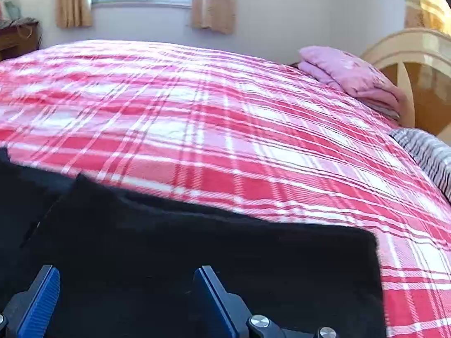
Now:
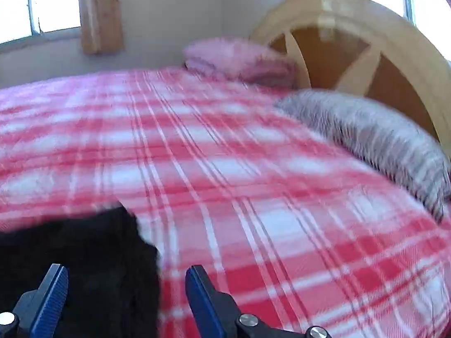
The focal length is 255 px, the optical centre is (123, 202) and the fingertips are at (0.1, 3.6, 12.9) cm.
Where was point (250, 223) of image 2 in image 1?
[417, 253]
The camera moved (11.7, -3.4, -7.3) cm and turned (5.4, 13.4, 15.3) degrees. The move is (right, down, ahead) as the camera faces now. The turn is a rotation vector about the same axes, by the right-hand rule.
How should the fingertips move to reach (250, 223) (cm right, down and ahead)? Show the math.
In image 1: (417, 253)
Lens distortion: too large to triangulate
Depth by eye ≈ 24.3 cm
Right of the camera ≈ 13.3 cm
Down from the camera ≈ 2.2 cm
Offset = (right, down, depth) - fingertips = (13.3, 2.2, 24.3) - (0.1, 3.6, 12.9) = (13.2, -1.4, 11.4) cm
Between the fingers? no
